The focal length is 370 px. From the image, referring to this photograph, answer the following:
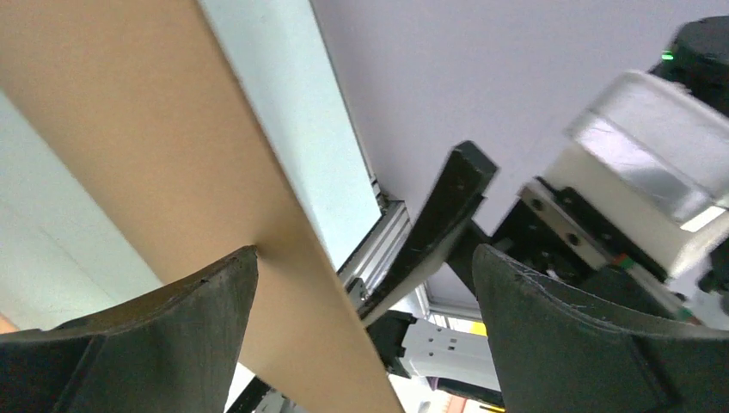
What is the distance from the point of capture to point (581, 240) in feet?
0.48

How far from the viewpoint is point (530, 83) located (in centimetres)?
54.6

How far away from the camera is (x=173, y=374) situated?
0.09 metres

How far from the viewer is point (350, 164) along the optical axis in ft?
2.08

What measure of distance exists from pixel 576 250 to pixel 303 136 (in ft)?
1.44

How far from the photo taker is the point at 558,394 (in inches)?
3.25

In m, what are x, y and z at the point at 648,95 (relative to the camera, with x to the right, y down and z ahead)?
(0.077, -0.031, 0.100)

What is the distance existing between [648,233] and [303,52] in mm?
500

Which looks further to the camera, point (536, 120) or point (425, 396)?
point (425, 396)

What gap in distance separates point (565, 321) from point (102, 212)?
1.207ft

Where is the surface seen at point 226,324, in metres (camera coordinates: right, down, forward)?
(-0.045, 0.037, 0.117)

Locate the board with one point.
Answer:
(129, 129)

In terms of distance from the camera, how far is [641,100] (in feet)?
0.33

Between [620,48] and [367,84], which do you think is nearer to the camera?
[620,48]

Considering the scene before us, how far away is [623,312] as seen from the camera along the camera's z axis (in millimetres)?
80

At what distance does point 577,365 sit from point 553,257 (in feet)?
0.36

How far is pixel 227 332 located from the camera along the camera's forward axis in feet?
0.38

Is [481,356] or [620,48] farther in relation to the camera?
[620,48]
